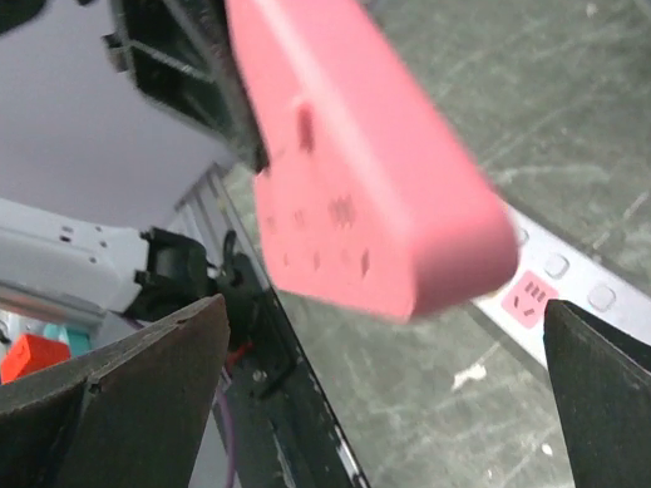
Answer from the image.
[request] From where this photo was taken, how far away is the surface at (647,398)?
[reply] 7.8 centimeters
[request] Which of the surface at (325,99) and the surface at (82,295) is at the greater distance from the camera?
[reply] The surface at (82,295)
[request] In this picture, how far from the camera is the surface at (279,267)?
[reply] 23.4 centimeters
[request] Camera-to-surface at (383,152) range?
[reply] 13.2 centimeters
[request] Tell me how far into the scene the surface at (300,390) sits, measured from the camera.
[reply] 53.4 centimeters
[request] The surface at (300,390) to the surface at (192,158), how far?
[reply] 42.8 centimeters
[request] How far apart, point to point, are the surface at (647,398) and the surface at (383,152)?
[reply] 8.0 centimeters
